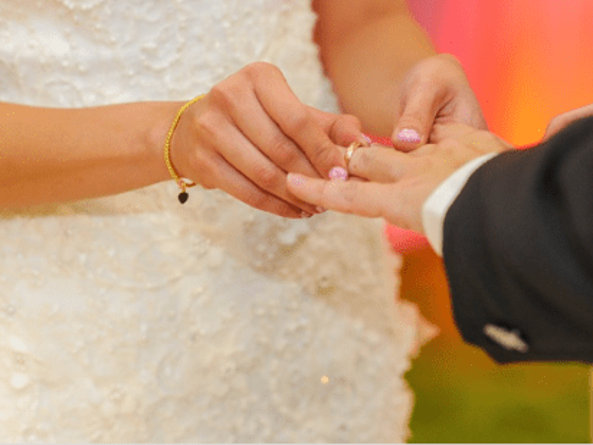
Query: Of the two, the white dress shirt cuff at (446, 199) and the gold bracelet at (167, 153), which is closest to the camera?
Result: white dress shirt cuff
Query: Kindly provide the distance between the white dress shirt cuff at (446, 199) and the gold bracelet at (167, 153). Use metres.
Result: 0.241
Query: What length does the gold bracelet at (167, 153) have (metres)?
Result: 0.074
